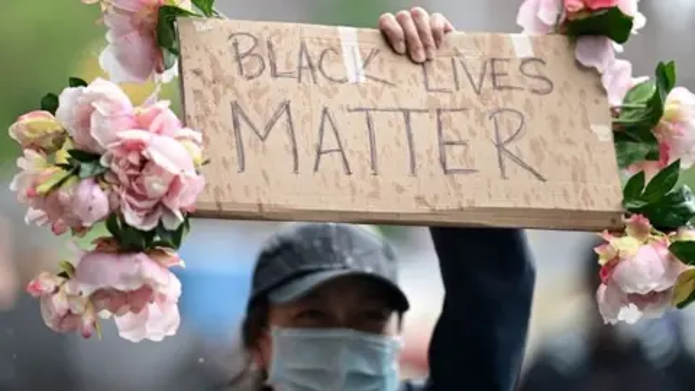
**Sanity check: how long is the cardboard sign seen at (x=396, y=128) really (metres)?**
0.48 m

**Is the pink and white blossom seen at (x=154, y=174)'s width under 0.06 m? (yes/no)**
No

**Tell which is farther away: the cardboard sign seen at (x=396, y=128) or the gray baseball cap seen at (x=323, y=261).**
The gray baseball cap

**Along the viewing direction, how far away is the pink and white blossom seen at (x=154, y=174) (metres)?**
1.78 m

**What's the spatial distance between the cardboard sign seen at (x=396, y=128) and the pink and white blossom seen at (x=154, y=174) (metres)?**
0.31 m

